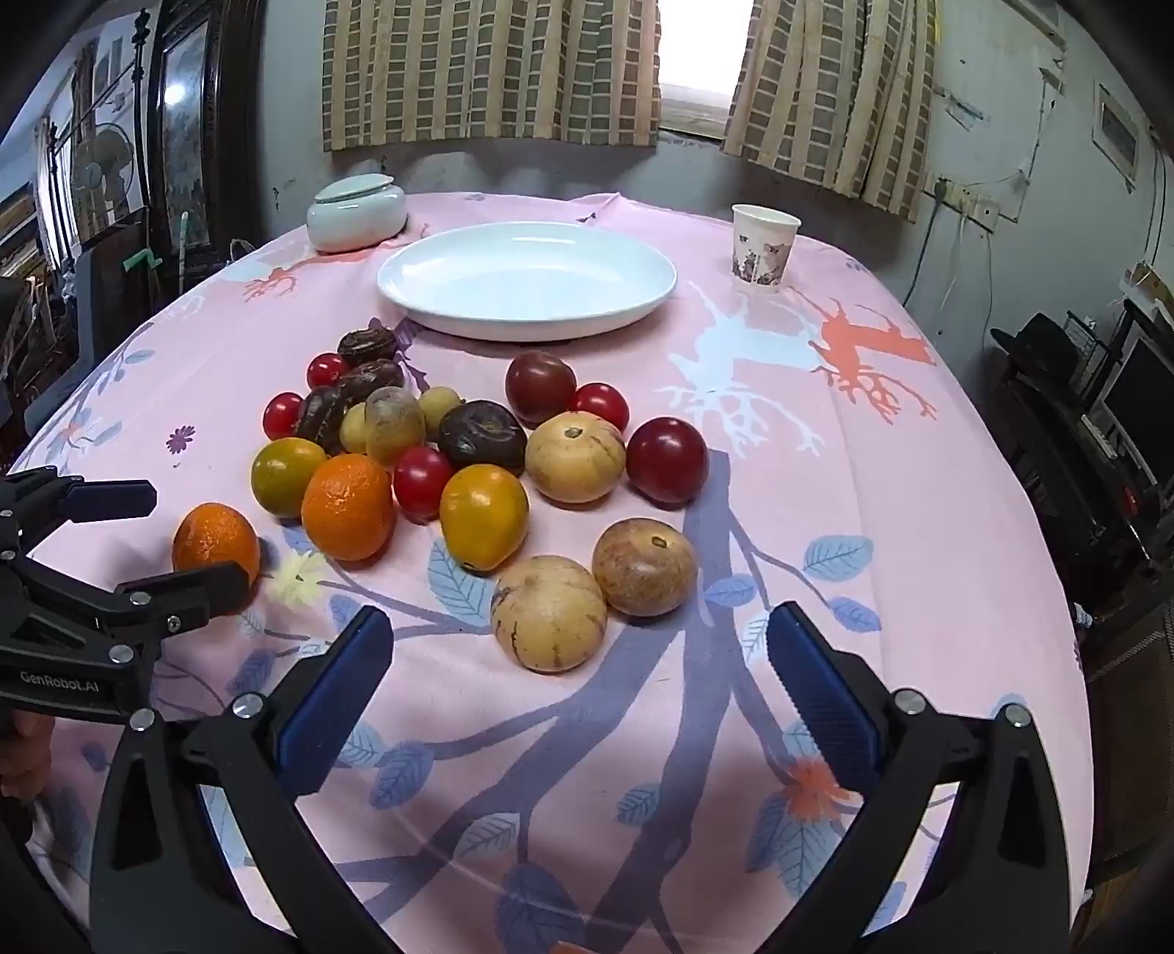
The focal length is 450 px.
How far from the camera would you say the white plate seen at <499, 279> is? The white plate seen at <499, 279> sits about 379 millimetres away.
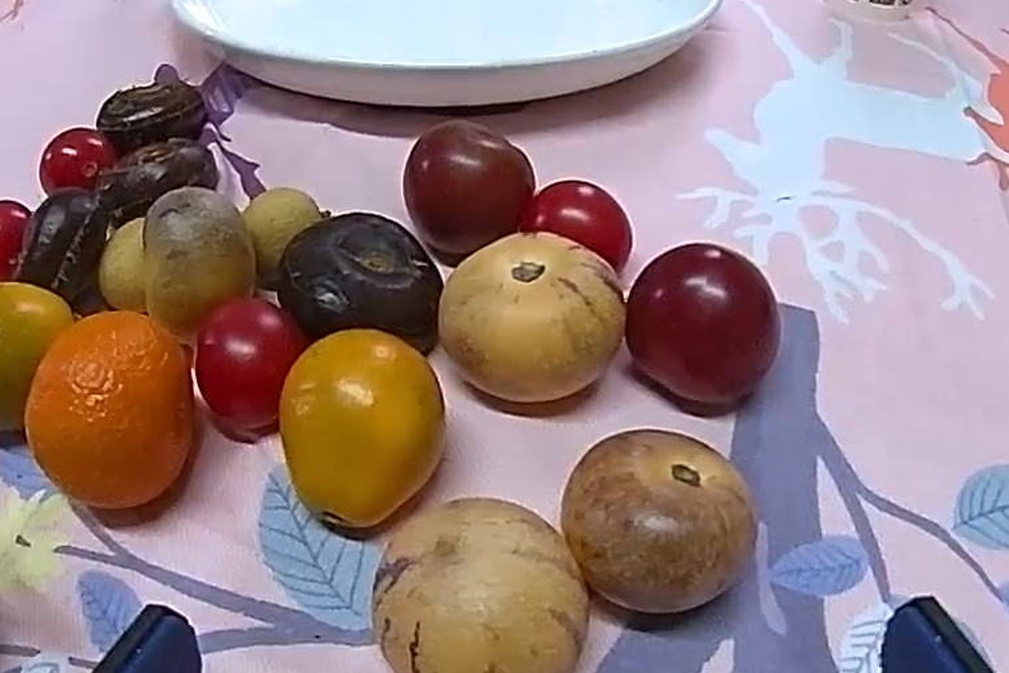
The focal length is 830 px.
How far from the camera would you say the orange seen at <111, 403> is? The orange seen at <111, 403> sits about 158 millimetres away.
